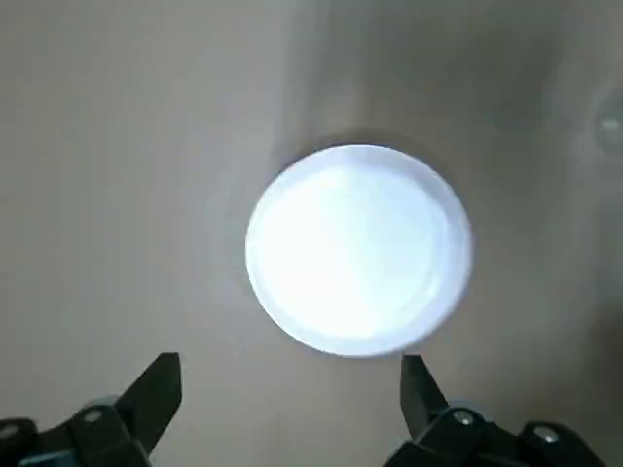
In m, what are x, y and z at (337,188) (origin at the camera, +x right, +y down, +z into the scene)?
(0.020, -0.042, 0.316)

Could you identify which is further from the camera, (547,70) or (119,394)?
(119,394)

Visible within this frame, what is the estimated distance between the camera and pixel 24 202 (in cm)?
33.6

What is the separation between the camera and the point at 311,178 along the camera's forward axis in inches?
12.39

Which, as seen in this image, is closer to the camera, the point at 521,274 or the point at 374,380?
the point at 521,274

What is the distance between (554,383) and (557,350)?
0.117ft

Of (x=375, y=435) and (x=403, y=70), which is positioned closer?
(x=403, y=70)

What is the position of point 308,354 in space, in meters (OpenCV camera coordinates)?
(-0.005, 0.112, 0.365)

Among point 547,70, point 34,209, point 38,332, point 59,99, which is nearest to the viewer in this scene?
point 547,70

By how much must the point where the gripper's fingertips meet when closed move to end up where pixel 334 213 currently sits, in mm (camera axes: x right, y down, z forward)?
(26, -72, 167)

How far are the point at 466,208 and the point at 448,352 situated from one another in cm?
13.8

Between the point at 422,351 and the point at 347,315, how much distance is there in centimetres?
8.2

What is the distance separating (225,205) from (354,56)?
0.161 metres

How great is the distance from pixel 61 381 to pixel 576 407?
0.516 metres

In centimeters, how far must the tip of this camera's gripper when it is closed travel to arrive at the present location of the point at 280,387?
24.2

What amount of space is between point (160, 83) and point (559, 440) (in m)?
0.330

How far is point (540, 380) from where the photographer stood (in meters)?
0.358

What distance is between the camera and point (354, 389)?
0.373 metres

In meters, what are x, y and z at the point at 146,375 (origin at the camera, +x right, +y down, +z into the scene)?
(-0.054, 0.044, 0.122)

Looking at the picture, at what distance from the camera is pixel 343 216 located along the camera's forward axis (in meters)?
0.323

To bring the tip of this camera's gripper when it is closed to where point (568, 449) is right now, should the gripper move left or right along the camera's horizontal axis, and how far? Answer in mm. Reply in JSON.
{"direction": "right", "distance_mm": 66}

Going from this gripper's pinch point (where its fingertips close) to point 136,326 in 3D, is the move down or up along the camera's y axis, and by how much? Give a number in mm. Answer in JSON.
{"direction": "down", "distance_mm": 35}

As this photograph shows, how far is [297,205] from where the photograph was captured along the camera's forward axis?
0.322 metres

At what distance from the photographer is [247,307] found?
13.97 inches

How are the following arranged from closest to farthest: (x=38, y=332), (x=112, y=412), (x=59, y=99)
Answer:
(x=112, y=412) < (x=59, y=99) < (x=38, y=332)

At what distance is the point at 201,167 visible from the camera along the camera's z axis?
1.051 feet

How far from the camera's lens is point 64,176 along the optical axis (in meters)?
0.328
